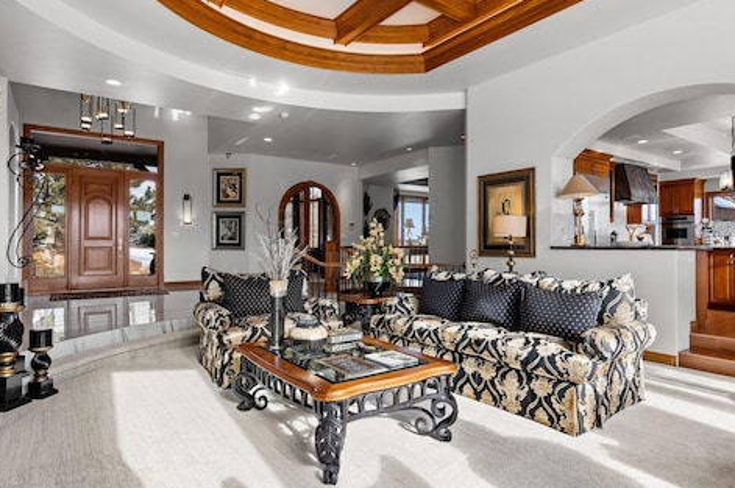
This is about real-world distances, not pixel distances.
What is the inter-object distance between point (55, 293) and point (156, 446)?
7353 mm

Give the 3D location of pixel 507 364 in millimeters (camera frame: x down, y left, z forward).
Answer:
(796, -936, 3134)

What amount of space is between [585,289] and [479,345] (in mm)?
884

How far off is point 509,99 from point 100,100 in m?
6.69

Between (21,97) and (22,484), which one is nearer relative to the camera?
(22,484)

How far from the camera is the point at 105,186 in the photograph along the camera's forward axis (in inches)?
365

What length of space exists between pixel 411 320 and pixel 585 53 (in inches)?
123

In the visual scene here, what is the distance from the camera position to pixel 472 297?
402 cm

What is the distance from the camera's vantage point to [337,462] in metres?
2.30

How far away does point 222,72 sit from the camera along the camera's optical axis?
5.42 metres

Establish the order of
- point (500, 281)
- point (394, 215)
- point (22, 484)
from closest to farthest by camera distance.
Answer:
point (22, 484) < point (500, 281) < point (394, 215)

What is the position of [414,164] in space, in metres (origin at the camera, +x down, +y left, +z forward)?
(-1.58, -0.95, 9.44)

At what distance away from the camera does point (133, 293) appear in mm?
8616

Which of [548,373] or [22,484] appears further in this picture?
[548,373]

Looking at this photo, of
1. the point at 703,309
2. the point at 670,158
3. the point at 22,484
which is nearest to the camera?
the point at 22,484

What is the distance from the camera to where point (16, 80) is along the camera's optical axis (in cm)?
532

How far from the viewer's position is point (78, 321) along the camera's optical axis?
5695 mm

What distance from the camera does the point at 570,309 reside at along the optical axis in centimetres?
333

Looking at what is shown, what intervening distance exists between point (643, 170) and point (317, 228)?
7.05 meters

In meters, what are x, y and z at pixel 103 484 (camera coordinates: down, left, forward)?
(1.14, 1.24, 2.33)

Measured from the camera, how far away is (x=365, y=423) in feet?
9.88

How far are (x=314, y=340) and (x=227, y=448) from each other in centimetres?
77

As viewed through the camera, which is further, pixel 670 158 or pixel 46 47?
pixel 670 158
